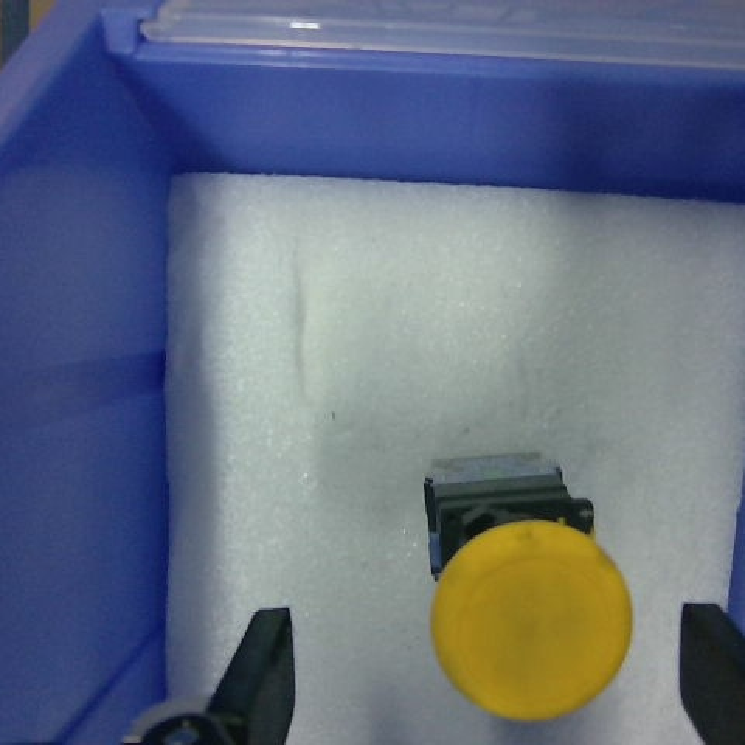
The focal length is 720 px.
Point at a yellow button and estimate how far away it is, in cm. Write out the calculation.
Location: (531, 620)
Edges: (432, 620), (630, 620)
Span in the image = 630 - 432 = 198 px
Physical span ≈ 3.9 cm
Distance = focal length × physical span / span in the image = 720 × 3.9 / 198 = 14.2 cm
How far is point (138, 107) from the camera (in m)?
0.188
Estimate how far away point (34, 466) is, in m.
0.162
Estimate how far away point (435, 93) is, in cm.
17.6
